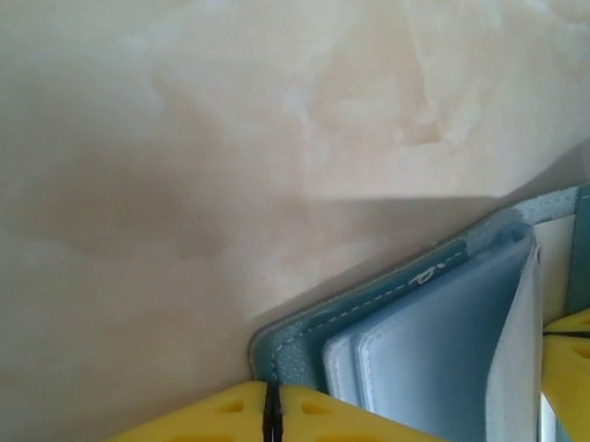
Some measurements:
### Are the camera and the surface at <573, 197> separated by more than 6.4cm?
yes

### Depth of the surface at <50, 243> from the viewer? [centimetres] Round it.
about 7cm

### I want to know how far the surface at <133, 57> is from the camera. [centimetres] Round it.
about 7cm

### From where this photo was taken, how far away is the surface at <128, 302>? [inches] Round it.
about 3in

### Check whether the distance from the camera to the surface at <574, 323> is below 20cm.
yes

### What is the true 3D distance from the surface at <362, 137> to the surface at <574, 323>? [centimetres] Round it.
about 9cm

